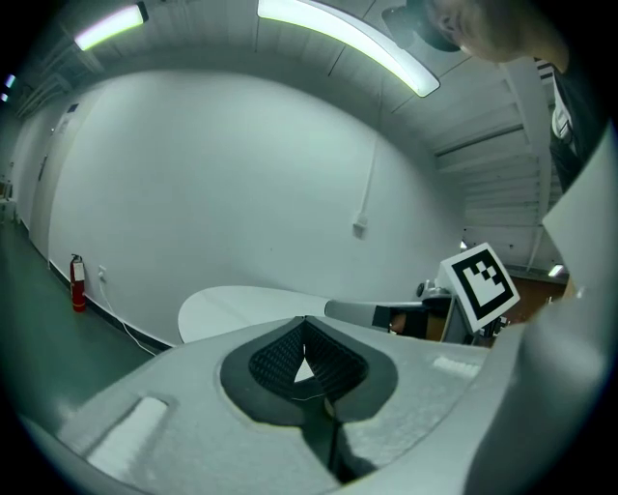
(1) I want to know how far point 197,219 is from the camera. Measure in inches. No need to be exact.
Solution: 28 inches
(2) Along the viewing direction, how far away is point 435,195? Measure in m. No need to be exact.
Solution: 1.27 metres
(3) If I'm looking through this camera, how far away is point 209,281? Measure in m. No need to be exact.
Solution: 0.74 metres
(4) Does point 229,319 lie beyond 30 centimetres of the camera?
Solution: Yep
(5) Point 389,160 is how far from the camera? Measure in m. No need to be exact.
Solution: 1.05 metres
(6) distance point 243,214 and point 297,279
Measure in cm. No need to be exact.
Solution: 51 centimetres
